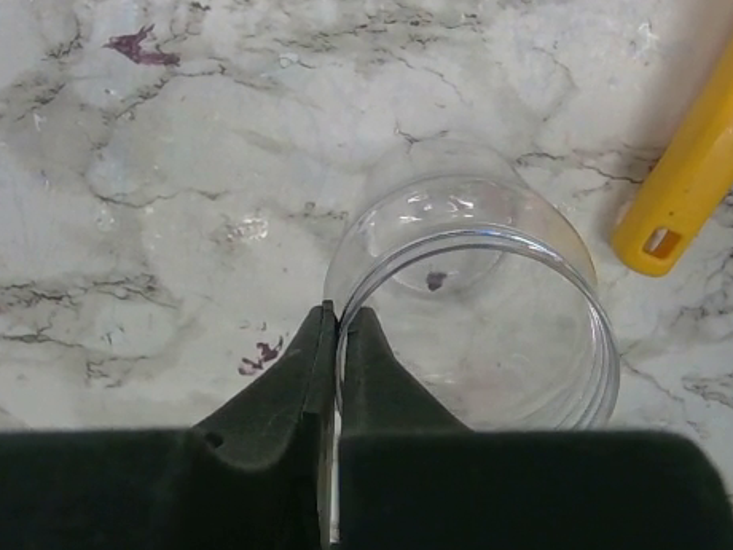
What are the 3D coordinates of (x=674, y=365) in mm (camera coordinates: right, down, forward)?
(136, 40, 274)

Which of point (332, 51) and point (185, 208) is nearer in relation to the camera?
point (332, 51)

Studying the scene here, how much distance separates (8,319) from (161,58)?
0.132 metres

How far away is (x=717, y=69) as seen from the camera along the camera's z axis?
0.215 metres

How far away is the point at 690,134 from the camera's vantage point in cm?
21.9

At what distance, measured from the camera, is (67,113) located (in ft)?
0.793

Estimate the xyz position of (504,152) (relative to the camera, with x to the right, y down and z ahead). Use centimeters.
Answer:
(5.5, -4.9, 24.5)

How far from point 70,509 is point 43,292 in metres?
0.264

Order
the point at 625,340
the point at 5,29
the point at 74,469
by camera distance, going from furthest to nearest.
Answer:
the point at 625,340 > the point at 5,29 > the point at 74,469

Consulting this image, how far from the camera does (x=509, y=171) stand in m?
0.247

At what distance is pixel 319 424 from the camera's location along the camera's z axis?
0.085 m

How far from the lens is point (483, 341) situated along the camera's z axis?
0.901ft

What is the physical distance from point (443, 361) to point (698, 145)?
0.132m

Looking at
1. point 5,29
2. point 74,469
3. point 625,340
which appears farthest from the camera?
point 625,340

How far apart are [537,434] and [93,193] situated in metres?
0.252

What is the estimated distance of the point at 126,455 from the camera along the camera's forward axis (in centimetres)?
3.4

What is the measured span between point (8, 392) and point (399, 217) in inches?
7.53

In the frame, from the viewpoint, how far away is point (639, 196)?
0.240 metres

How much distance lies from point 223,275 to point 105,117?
0.255 ft

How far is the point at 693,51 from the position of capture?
0.760ft

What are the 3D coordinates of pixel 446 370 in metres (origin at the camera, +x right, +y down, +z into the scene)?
(0.035, 0.042, 0.277)

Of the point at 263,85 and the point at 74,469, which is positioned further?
the point at 263,85

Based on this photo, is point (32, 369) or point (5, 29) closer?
point (5, 29)
